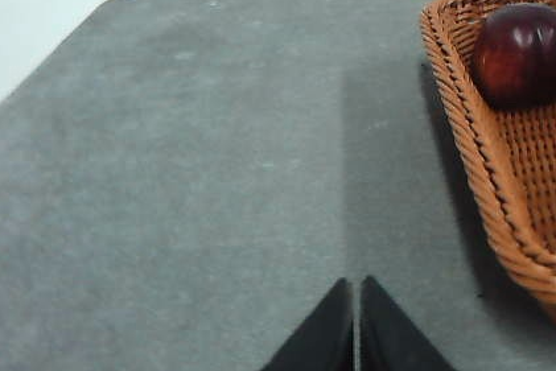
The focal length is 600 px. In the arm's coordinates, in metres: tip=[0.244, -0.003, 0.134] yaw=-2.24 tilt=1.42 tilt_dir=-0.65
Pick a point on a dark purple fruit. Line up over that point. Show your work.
Dark purple fruit: pixel (523, 52)
Going straight down, the gripper lands: below the image
Offset right in the image: about 0.094 m
Offset up in the image: about 0.247 m
Image right, in the arm's axes = (cos(yaw), sin(yaw)) = (cos(-2.24), sin(-2.24)) = (-0.620, -0.784)
Image up, in the arm's axes = (-sin(yaw), cos(yaw)) = (0.784, -0.620)
Move = offset right * image right + offset up * image up = 0.094 * (-0.620, -0.784) + 0.247 * (0.784, -0.620) = (0.135, -0.227) m
New position = tip + move = (0.244, -0.003) + (0.135, -0.227) = (0.379, -0.230) m
Distance to move = sqrt(0.135^2 + (-0.227)^2) = 0.264 m
Lined up already (within 0.02 m)? 0.264 >= 0.02, so no
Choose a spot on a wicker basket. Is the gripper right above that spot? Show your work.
Wicker basket: pixel (526, 231)
Going straight down, the gripper lands: below the image
Offset right in the image: about 0.056 m
Offset up in the image: about 0.082 m
Image right, in the arm's axes = (cos(yaw), sin(yaw)) = (cos(-2.24), sin(-2.24)) = (-0.620, -0.784)
Image up, in the arm's axes = (-sin(yaw), cos(yaw)) = (0.784, -0.620)
Move = offset right * image right + offset up * image up = 0.056 * (-0.620, -0.784) + 0.082 * (0.784, -0.620) = (0.030, -0.095) m
New position = tip + move = (0.244, -0.003) + (0.030, -0.095) = (0.274, -0.098) m
Distance to move = sqrt(0.030^2 + (-0.095)^2) = 0.100 m
Lined up (within 0.02 m)? 0.100 >= 0.02, so no
